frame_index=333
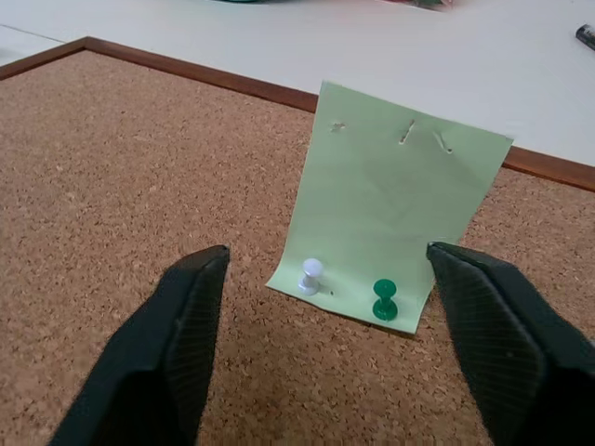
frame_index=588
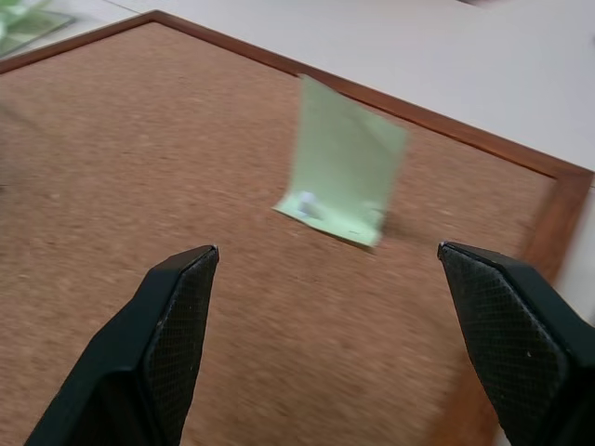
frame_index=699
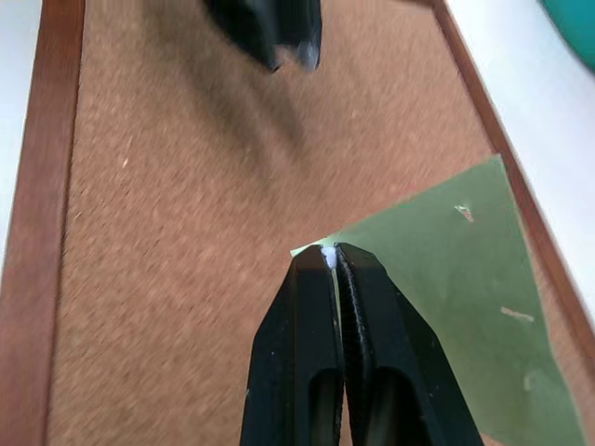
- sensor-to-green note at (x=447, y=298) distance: 0.101 m
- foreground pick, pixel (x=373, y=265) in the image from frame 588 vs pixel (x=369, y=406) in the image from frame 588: pixel (x=369, y=406) in the image from frame 588
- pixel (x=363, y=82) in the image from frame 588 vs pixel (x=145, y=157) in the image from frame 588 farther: pixel (x=363, y=82) in the image from frame 588
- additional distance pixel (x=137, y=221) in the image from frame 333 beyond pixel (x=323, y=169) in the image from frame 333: 0.035 m
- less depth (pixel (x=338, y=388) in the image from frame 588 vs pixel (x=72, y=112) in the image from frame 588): pixel (x=338, y=388) in the image from frame 588
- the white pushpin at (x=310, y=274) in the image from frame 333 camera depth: 0.117 m
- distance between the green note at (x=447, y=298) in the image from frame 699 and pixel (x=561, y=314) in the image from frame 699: 0.158 m
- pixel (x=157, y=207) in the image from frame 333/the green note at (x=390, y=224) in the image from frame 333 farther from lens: pixel (x=157, y=207) in the image from frame 333
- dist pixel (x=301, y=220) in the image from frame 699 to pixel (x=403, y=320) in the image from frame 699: 0.113 m
